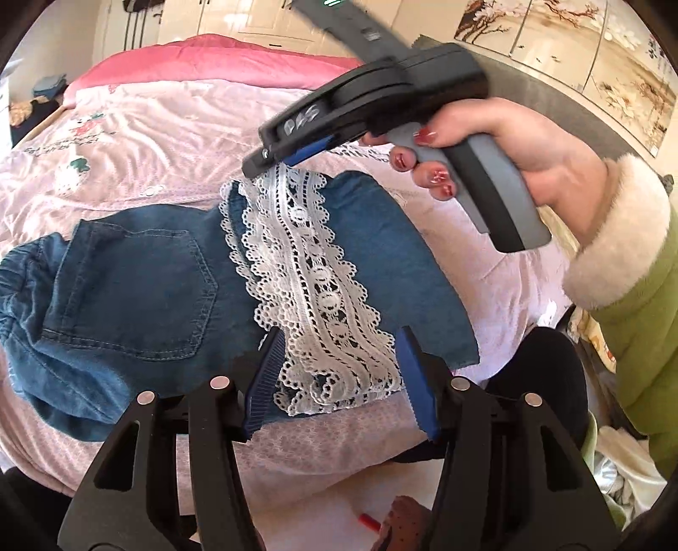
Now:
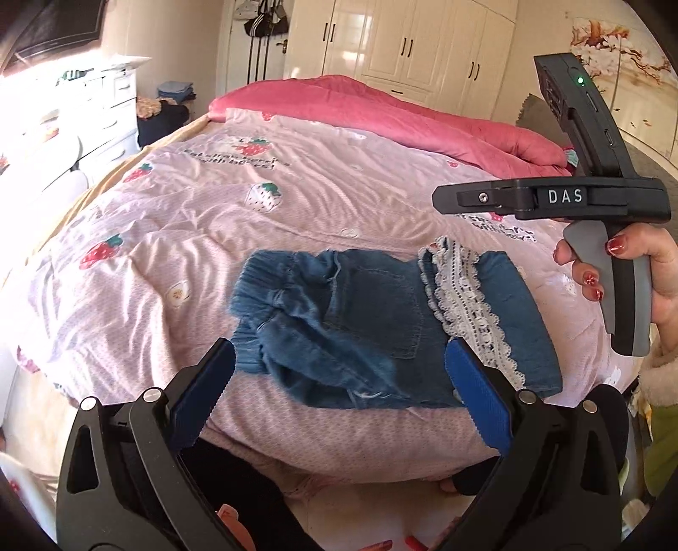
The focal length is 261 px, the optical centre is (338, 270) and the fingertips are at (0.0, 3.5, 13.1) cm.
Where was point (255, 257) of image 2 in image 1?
[6, 257]
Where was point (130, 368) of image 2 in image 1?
out of view
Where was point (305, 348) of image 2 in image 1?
[35, 368]
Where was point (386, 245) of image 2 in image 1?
[190, 195]
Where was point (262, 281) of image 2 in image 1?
[3, 286]
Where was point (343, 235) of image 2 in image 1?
[141, 195]
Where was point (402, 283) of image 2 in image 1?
[184, 240]
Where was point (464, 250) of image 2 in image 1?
[296, 172]
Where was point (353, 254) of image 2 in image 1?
[120, 217]
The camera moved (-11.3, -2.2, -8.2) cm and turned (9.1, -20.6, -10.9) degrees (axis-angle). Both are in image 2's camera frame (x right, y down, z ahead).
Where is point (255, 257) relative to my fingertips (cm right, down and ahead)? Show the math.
In image 1: (6, 257)
Lens distortion: too large to triangulate
Depth ≈ 21.4 cm
Right of the camera ≈ -7.0 cm
Down from the camera ≈ -1.1 cm
From the fingertips = (right, down, depth) - fingertips = (-7.0, -1.1, 21.4) - (0.0, 3.5, 13.1) = (-7.0, -4.6, 8.3) cm
Between the fingers? no
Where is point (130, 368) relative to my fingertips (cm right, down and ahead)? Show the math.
In image 1: out of view, so can't triangulate
Depth ≈ 16.9 cm
Right of the camera ≈ -19.0 cm
Down from the camera ≈ 8.9 cm
From the fingertips = (right, down, depth) - fingertips = (-19.0, 8.9, 16.9) - (0.0, 3.5, 13.1) = (-19.0, 5.4, 3.8) cm
Between the fingers? no
